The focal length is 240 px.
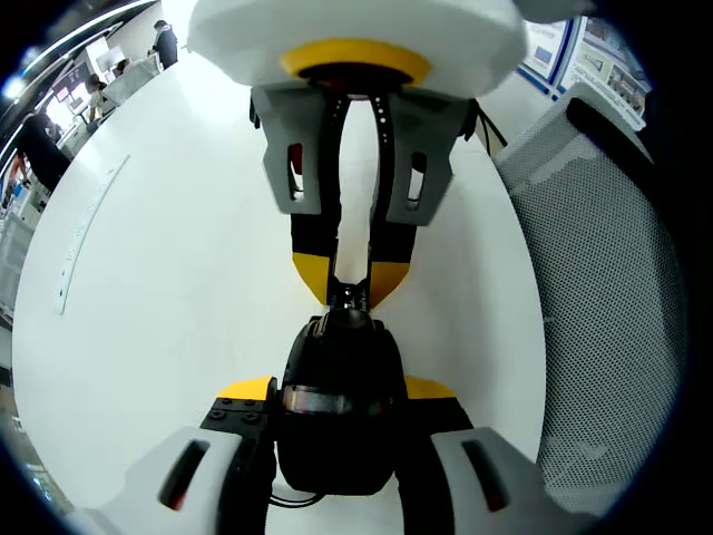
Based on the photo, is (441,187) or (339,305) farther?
(339,305)

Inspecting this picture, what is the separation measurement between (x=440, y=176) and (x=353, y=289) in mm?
90

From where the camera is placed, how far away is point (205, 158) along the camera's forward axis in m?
0.221

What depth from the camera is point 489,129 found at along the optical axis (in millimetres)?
1553

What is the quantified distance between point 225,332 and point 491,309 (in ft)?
0.673

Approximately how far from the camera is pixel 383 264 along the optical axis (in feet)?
0.433

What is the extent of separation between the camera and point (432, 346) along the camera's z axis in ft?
0.497

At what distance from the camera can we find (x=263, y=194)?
0.648ft

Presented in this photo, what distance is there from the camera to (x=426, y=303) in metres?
0.163

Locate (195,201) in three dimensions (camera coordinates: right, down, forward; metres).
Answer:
(-0.153, -0.071, 0.195)

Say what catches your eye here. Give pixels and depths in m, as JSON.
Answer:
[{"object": "tape measure", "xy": [337, 428], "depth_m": 0.062}]

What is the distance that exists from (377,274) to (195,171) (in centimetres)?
23.9

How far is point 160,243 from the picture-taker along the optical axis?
0.175 metres

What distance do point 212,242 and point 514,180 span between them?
13.32 inches

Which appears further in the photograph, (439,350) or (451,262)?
(451,262)

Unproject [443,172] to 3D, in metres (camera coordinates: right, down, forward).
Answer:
(0.045, -0.046, 0.095)

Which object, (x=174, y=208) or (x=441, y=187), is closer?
(x=441, y=187)

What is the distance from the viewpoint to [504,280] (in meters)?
0.173
